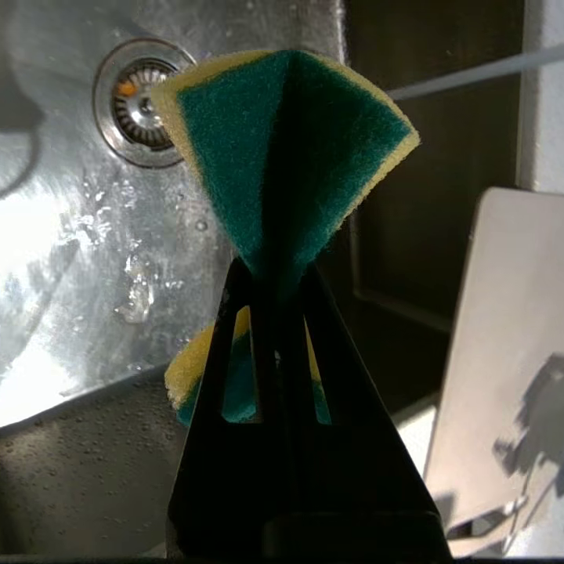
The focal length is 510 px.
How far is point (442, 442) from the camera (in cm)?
46.1
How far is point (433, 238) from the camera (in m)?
0.546
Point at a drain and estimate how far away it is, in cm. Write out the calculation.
Position in the image: (144, 61)
Edges: (132, 162), (148, 38)
Span in the image = sqrt((148 - 132)**2 + (162 - 38)**2) = 125 px
Physical span ~ 11.4 cm
Depth = focal length * physical span / span in the image = 510 * 11.4 / 125 = 46.5 cm
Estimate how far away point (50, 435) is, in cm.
46.4
